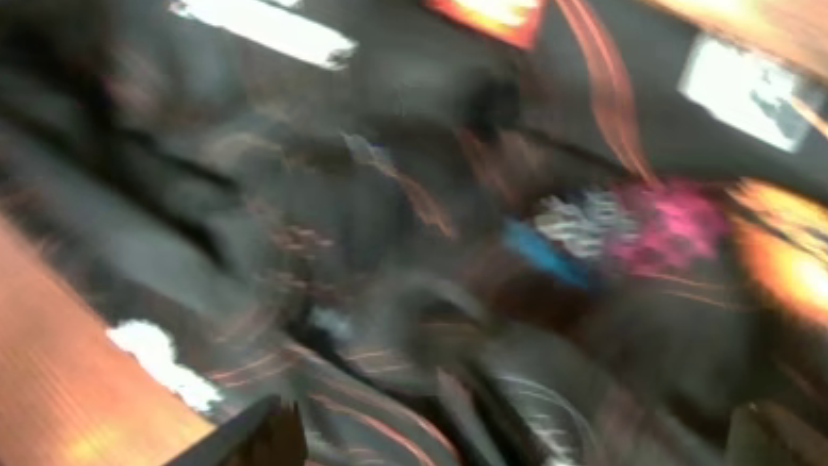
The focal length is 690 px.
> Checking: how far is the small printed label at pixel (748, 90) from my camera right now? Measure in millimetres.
about 167 millimetres
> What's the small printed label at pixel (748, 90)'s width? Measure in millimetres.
about 19 millimetres
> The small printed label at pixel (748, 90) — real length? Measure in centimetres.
about 3.2 centimetres
